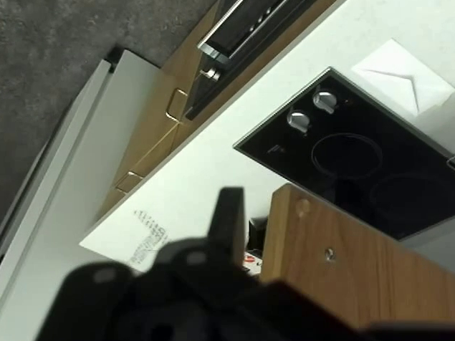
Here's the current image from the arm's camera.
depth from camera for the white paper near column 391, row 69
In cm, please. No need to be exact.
88 centimeters.
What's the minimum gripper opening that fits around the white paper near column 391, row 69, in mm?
89 millimeters.
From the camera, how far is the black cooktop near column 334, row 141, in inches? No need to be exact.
40 inches.
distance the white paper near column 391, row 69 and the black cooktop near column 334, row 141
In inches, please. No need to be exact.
8 inches.
